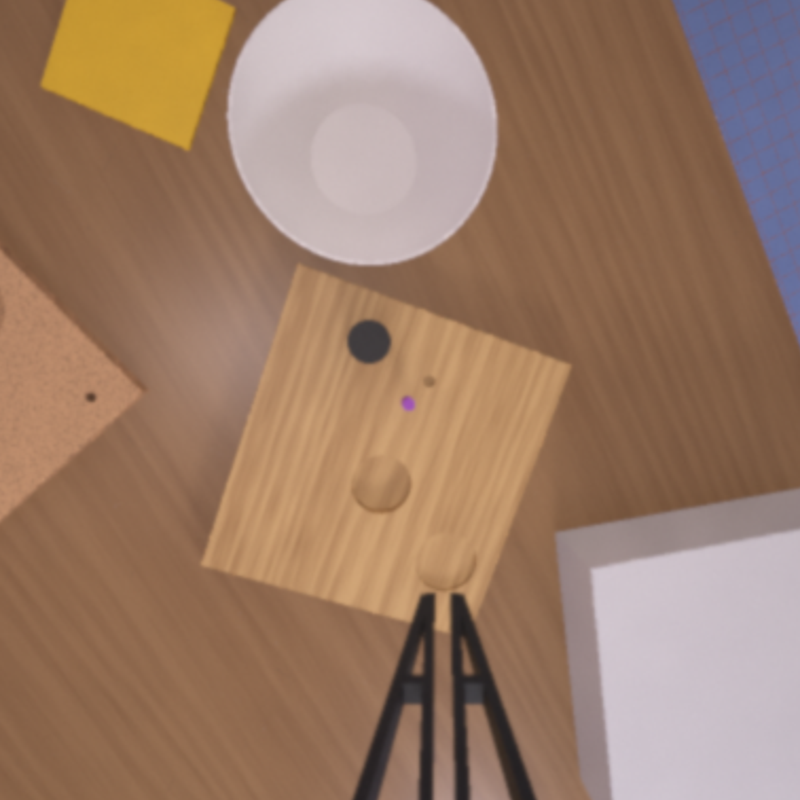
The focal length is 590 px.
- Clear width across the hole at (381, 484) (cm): 4 centimetres
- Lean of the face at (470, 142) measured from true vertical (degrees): 28 degrees
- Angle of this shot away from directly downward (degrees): 8 degrees
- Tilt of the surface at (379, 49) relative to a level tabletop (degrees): 58 degrees
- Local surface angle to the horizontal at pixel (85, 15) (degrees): 0 degrees
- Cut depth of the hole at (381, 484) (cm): 1 centimetre
